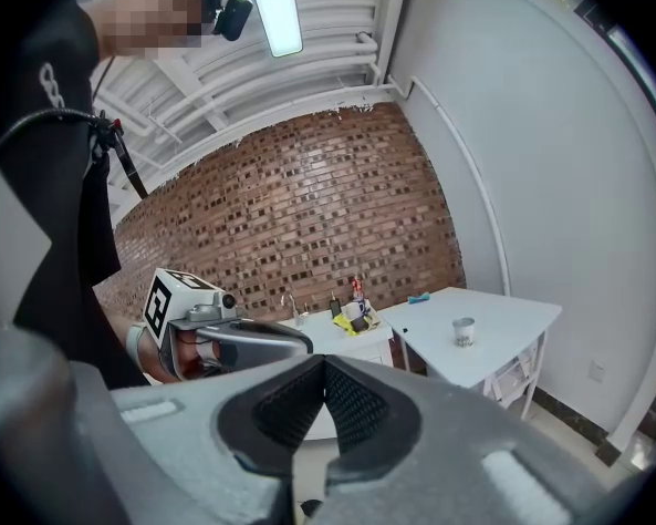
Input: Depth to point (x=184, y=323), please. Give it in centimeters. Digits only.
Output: 12.4
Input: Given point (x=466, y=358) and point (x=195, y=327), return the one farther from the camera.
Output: point (x=466, y=358)
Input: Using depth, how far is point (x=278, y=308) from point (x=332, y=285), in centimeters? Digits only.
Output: 43.9
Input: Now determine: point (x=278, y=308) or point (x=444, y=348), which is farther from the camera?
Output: point (x=278, y=308)
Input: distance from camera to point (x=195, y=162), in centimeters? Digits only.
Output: 126.1
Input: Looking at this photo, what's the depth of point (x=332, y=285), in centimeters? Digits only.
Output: 118.3
